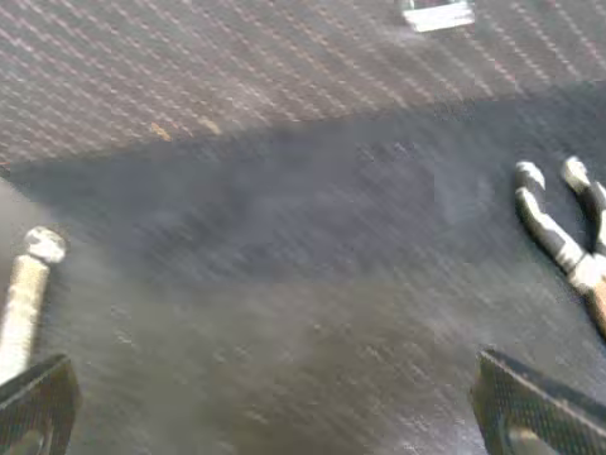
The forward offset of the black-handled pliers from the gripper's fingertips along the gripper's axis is one hundred sixty-seven millimetres.
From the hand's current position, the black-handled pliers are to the right.
